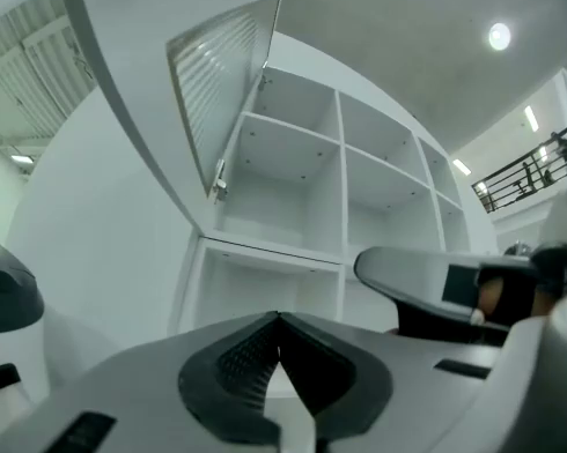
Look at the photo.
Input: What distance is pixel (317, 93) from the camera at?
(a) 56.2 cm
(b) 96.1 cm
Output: (a) 56.2 cm
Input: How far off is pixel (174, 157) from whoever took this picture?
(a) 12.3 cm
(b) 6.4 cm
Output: (a) 12.3 cm
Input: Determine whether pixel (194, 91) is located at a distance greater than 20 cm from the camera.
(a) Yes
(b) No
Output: (b) No
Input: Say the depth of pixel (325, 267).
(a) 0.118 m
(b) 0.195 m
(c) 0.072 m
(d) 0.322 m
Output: (d) 0.322 m
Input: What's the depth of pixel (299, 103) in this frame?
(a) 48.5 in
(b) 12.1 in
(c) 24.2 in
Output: (c) 24.2 in
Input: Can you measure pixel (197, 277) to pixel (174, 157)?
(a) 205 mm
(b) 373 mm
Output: (a) 205 mm
